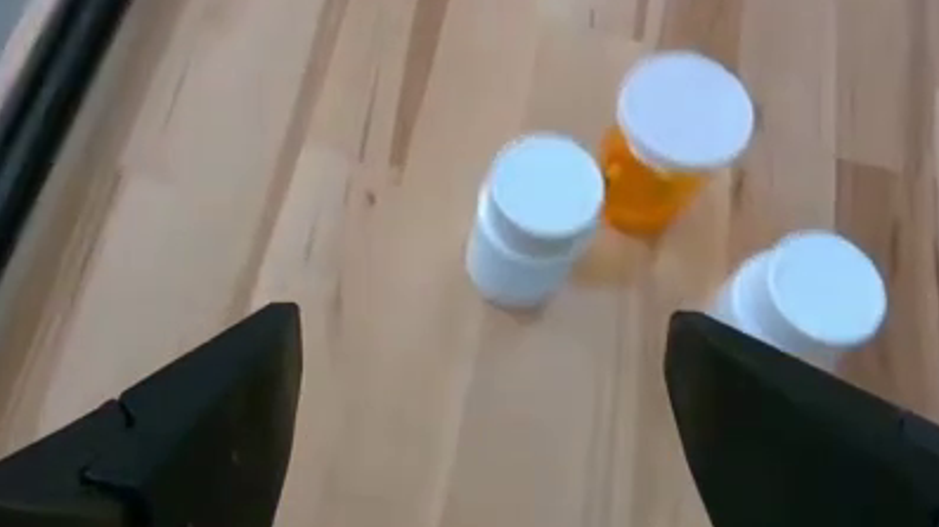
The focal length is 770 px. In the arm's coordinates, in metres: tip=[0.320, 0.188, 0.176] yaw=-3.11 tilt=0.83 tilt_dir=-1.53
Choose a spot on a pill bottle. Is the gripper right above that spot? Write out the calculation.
Pill bottle: at (682, 135)
Spot straight below the gripper: (465, 503)
Gap right in the image ≈ 0.073 m
Gap up in the image ≈ 0.107 m
Image right, in the arm's axes = (cos(yaw), sin(yaw)) = (cos(-3.11), sin(-3.11)) = (-1.000, -0.032)
Image up, in the arm's axes = (-sin(yaw), cos(yaw)) = (0.032, -1.000)
Move = gap right * image right + gap up * image up = 0.073 * (-1.000, -0.032) + 0.107 * (0.032, -1.000) = (-0.070, -0.109) m
New position = tip + move = (0.320, 0.188) + (-0.070, -0.109) = (0.250, 0.079) m
Distance to move = sqrt((-0.070)^2 + (-0.109)^2) = 0.130 m
Lined up (within 0.02 m)? 0.130 >= 0.02, so no
